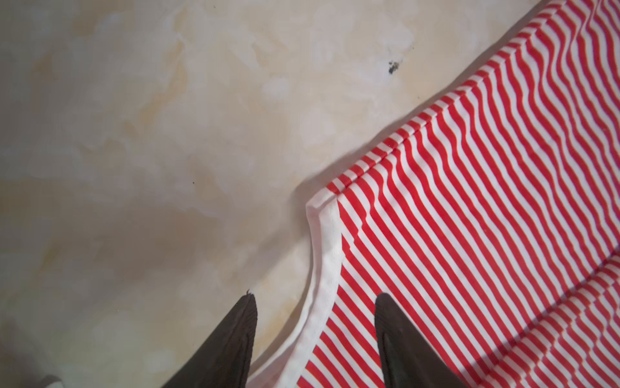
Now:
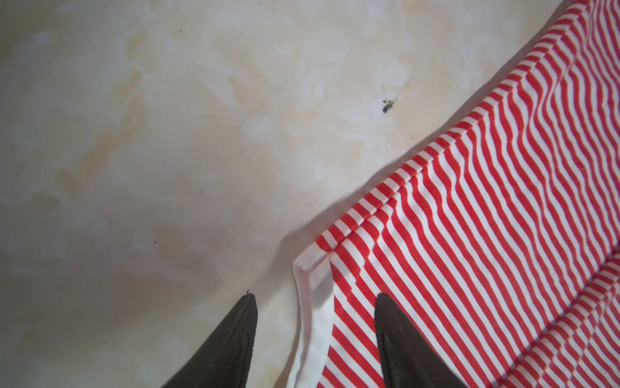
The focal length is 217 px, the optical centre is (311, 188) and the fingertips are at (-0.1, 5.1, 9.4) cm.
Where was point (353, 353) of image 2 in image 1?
[359, 295]
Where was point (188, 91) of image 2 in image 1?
[220, 57]
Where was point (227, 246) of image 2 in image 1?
[250, 189]
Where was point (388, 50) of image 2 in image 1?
[394, 15]
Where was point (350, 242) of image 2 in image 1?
[357, 186]
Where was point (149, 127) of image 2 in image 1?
[190, 88]
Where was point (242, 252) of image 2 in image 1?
[263, 195]
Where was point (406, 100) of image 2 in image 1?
[411, 61]
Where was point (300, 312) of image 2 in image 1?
[313, 250]
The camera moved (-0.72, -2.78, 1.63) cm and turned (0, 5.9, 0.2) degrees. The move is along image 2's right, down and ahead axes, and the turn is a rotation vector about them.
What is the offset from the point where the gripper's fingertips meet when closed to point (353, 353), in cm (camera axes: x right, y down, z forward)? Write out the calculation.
Match in image 1: (359, 295)
Lens distortion: small
Without the rotation = (359, 295) rotated by (0, -5.9, -0.2) degrees = (336, 293)
Disparity in y = 293 - 353 = -60 px
Pixels from centre = 293 - 188 = 105 px
Depth = (focal length × move down - pixels from centre × move ahead) / disparity = (217 × (-2.78) - 105 × 1.63) / (-60) = (-603.26 - 171.15) / (-60) = -774.41 / (-60) = 12.9 cm
Right of the camera ≈ 2.5 cm
Down from the camera ≈ 9.2 cm
From the fingertips = (right, down, depth) - fingertips = (2.5, 9.2, 12.9) - (-0.1, 5.1, 9.4) = (2.6, 4.1, 3.5) cm
Between the fingers? no
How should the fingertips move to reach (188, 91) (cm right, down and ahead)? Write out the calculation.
Match in image 1: (220, 57)
Lens distortion: small, but non-square pixels can throw off triangulation
Depth by eye ≈ 10.5 cm
Right of the camera ≈ -6.0 cm
Down from the camera ≈ -4.4 cm
From the fingertips = (right, down, depth) - fingertips = (-6.0, -4.4, 10.5) - (-0.1, 5.1, 9.4) = (-5.9, -9.5, 1.1) cm
Between the fingers? no
